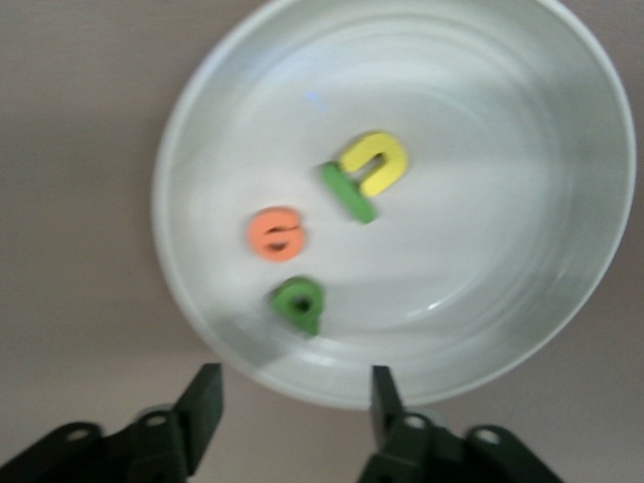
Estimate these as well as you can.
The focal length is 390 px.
Input: Please determine how far apart pixel (451, 207) and the round cream-beige plate near (564, 302) are. Give it in mm. A rough figure will do.
Output: 74
Input: Give the 3D distance separating pixel (184, 71) and pixel (49, 268). Give it in mm. A rough figure will do.
Output: 121
Input: Which is the closer of the two, pixel (184, 71) or pixel (571, 290)?
Output: pixel (184, 71)
Input: The round cream-beige plate near (564, 302) — depth? Give it in mm. A rough figure will do.
Output: 190
